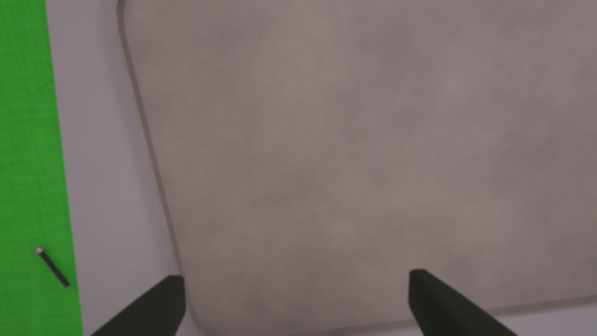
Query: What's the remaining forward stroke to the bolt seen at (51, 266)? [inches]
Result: 4.5
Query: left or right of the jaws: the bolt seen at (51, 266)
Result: left
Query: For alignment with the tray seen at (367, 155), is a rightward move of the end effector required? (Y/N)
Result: Y
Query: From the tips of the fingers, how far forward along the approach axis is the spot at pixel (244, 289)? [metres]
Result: 0.112
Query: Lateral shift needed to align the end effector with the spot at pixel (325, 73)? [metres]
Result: right 0.017
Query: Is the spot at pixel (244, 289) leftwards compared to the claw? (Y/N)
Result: Y
